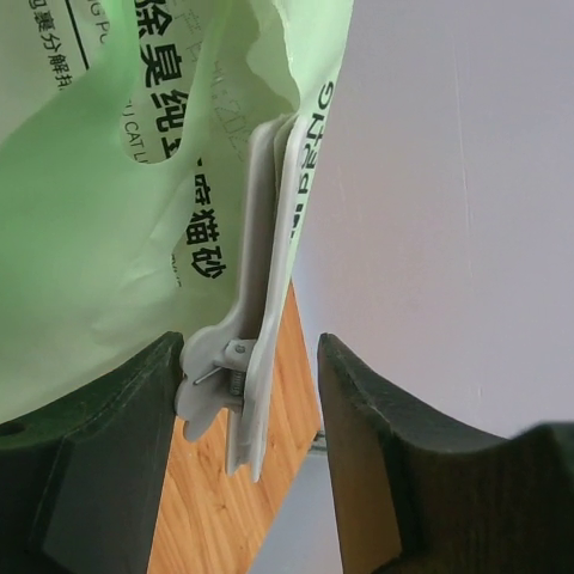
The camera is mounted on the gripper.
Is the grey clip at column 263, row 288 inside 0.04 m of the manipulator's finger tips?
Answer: yes
